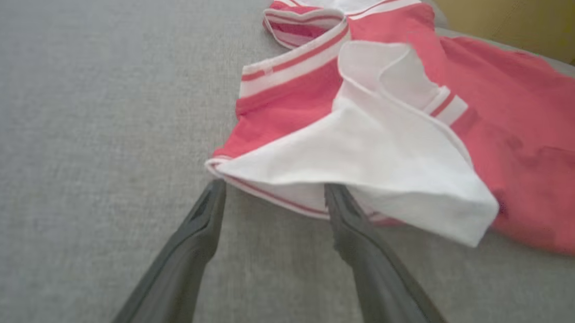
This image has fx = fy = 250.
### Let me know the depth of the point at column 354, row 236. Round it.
8 cm

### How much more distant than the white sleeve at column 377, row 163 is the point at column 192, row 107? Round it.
4 cm

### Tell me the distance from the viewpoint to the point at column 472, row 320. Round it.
12 cm

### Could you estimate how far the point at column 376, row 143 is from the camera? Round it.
11 cm

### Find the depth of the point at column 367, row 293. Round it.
7 cm

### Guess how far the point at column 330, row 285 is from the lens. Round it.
11 cm

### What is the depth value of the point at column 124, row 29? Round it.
20 cm

